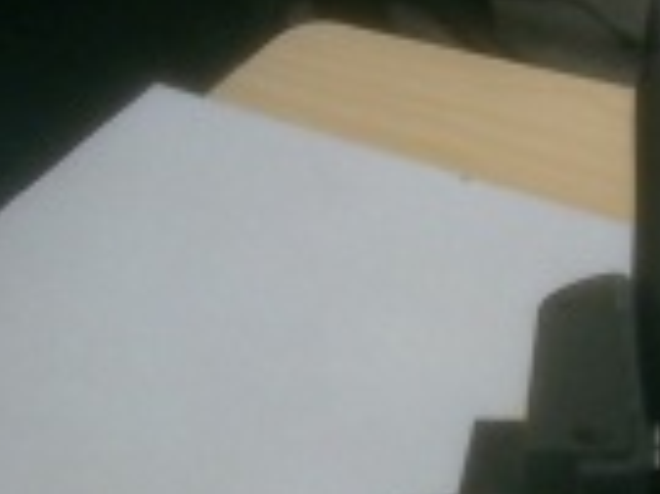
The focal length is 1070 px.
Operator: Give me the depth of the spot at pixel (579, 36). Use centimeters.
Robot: 166.6 centimeters
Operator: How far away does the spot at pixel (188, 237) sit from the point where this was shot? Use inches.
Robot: 18.6 inches
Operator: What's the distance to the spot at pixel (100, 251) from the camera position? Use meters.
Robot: 0.484 meters
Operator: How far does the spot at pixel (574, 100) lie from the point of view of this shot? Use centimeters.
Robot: 49.1 centimeters
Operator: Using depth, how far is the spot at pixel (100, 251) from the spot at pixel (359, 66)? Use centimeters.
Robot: 16.7 centimeters
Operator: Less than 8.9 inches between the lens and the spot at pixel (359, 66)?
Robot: no
